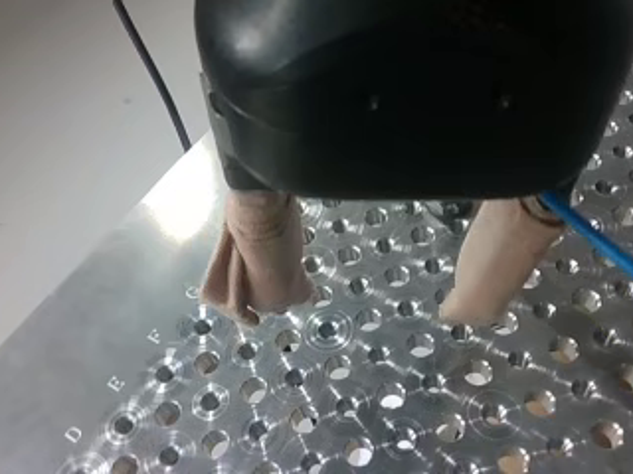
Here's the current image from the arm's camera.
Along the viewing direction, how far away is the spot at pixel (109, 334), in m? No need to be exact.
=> Somewhere near 0.22 m.
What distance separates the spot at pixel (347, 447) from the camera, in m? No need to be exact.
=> I'd say 0.18 m.
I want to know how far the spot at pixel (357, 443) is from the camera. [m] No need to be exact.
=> Approximately 0.18 m.
